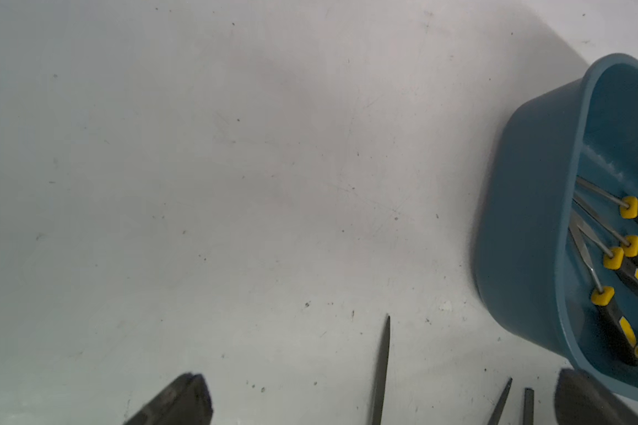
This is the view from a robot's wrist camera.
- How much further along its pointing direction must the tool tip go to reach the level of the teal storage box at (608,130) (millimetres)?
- 182 mm.
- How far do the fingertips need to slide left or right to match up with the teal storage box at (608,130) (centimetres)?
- Right: 16.7 cm.
